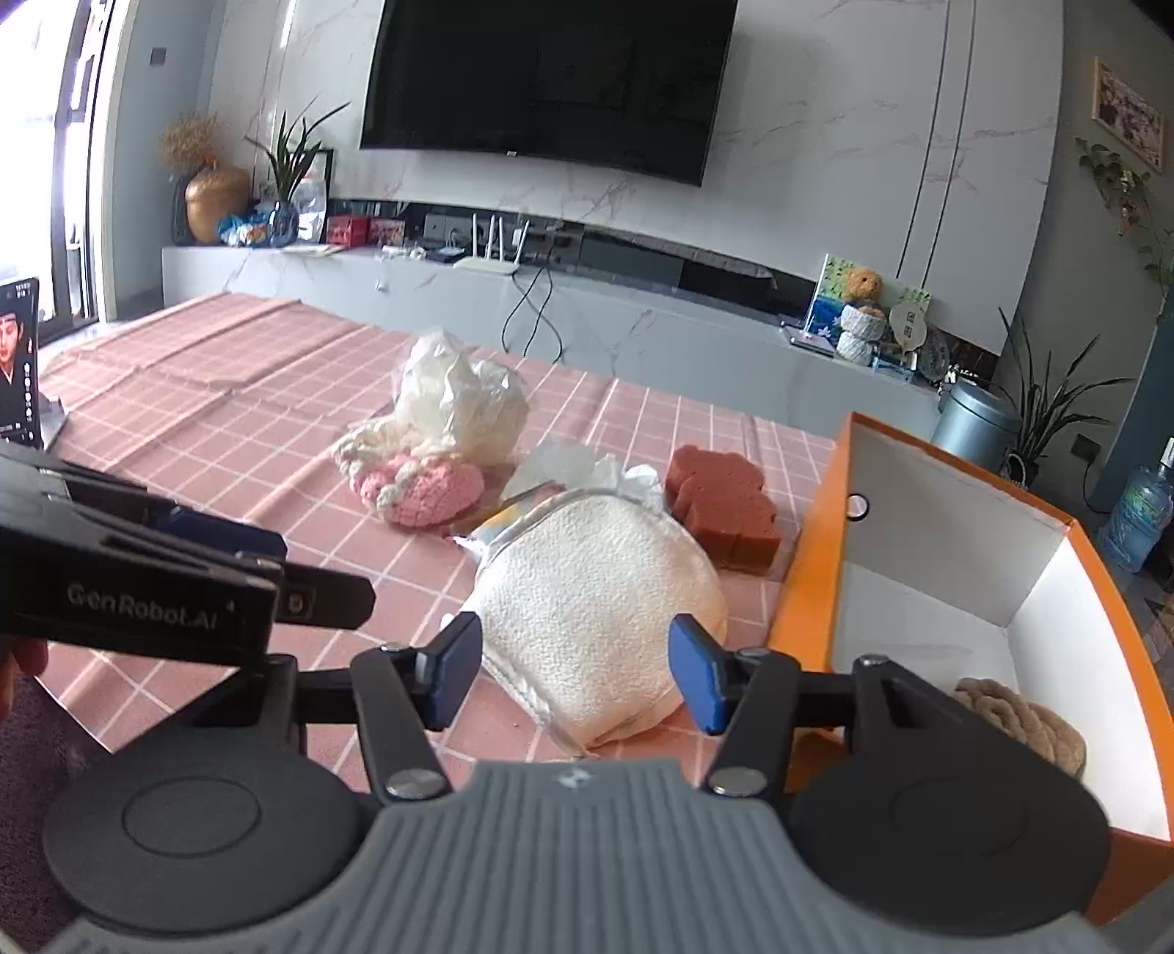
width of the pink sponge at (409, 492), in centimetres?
That'd be about 4.4 cm.

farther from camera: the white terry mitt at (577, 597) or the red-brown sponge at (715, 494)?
I'd go with the red-brown sponge.

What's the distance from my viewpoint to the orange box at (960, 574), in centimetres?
I'd estimate 35.4 cm.

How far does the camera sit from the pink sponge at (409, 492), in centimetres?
Roughly 34.1 cm from the viewpoint.

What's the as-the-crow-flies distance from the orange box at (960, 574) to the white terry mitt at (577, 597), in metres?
Somewhere around 0.312 m.

